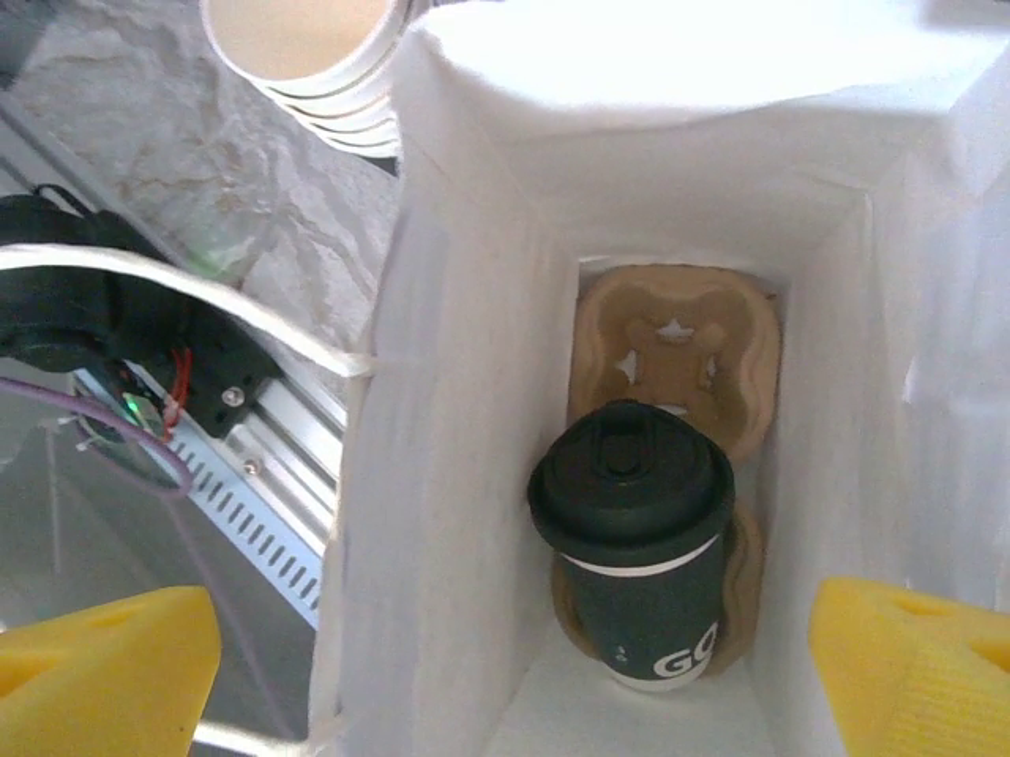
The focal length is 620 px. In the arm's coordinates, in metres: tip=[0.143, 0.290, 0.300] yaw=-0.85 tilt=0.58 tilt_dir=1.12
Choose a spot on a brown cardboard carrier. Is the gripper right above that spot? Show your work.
Brown cardboard carrier: pixel (679, 347)
Where the gripper would land: (610, 501)
Gap right in the picture ≈ 0.031 m
Gap up in the picture ≈ 0.074 m
Picture right, in the arm's axes = (cos(yaw), sin(yaw)) = (cos(-0.85), sin(-0.85)) = (0.660, -0.751)
Picture up, in the arm's axes = (-sin(yaw), cos(yaw)) = (0.751, 0.660)
Move = gap right × picture right + gap up × picture up = 0.031 × (0.660, -0.751) + 0.074 × (0.751, 0.660) = (0.076, 0.026) m
Goal = tip + move = (0.143, 0.290) + (0.076, 0.026) = (0.219, 0.316) m
Distance to move = √(0.076² + 0.026²) = 0.080 m
Lined up (within 0.02 m)? 0.080 ≥ 0.02, so no
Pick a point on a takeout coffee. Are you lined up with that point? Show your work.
Takeout coffee: pixel (639, 543)
Where the gripper would land: (610, 501)
Gap right in the picture ≈ 0.011 m
Gap up in the picture ≈ -0.016 m
Picture right, in the arm's axes = (cos(yaw), sin(yaw)) = (cos(-0.85), sin(-0.85)) = (0.660, -0.751)
Picture up, in the arm's axes = (-sin(yaw), cos(yaw)) = (0.751, 0.660)
Move = gap right × picture right + gap up × picture up = 0.011 × (0.660, -0.751) + (-0.016) × (0.751, 0.660) = (-0.005, -0.019) m
Goal = tip + move = (0.143, 0.290) + (-0.005, -0.019) = (0.138, 0.271) m
Distance to move = √((-0.005)² + (-0.019)²) = 0.01965 m
Lined up (within 0.02 m)? 0.01965 < 0.02, so yes
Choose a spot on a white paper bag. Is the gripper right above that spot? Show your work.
White paper bag: pixel (474, 395)
Where the gripper would land: (610, 501)
Gap right in the picture ≈ -0.035 m
Gap up in the picture ≈ 0.039 m
Picture right, in the arm's axes = (cos(yaw), sin(yaw)) = (cos(-0.85), sin(-0.85)) = (0.660, -0.751)
Picture up, in the arm's axes = (-sin(yaw), cos(yaw)) = (0.751, 0.660)
Move = gap right × picture right + gap up × picture up = -0.035 × (0.660, -0.751) + 0.039 × (0.751, 0.660) = (0.006, 0.052) m
Goal = tip + move = (0.143, 0.290) + (0.006, 0.052) = (0.149, 0.342) m
Distance to move = √(0.006² + 0.052²) = 0.052 m
Lined up (within 0.02 m)? 0.052 ≥ 0.02, so no
